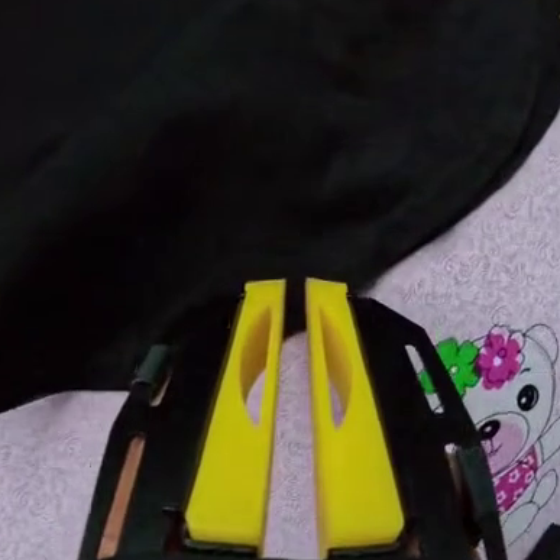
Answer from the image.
Looking at point (201, 387) and point (128, 327), the camera sits closer to point (201, 387).
The image puts point (405, 190) at a depth of 18.5 cm.
The camera is separated from point (554, 437) by 18.2 cm.
